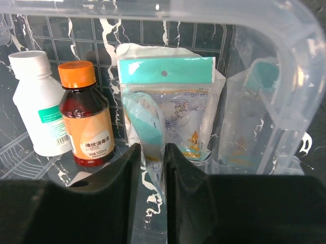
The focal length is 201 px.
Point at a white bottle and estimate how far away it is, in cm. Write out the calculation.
Pixel: (36, 106)
Endpoints: (32, 50), (46, 156)
Apparent size = sqrt((46 - 32)^2 + (156 - 50)^2) = 107 px
Real size: about 10.4 cm
Distance = focal length * real size / apparent size = 201 * 10.4 / 107 = 19.5 cm
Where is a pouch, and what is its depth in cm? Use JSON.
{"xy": [165, 71], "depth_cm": 15.8}
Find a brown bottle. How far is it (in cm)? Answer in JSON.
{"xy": [84, 117], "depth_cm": 17.5}
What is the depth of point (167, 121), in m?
0.175
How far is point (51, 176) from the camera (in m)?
0.306
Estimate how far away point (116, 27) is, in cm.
17.0
